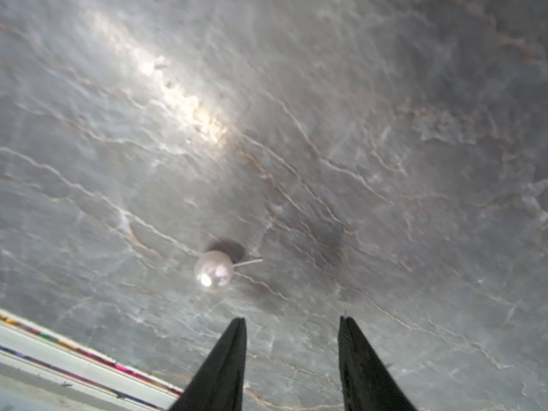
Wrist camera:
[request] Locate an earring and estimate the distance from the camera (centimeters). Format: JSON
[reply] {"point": [214, 271], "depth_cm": 9}
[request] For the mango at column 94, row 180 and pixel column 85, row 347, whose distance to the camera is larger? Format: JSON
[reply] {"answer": null}
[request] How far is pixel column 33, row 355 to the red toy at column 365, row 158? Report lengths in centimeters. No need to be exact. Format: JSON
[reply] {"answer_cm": null}
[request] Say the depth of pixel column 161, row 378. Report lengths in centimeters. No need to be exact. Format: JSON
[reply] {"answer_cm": 15}
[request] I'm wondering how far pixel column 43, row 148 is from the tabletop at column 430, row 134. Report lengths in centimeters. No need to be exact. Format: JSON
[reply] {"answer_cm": 11}
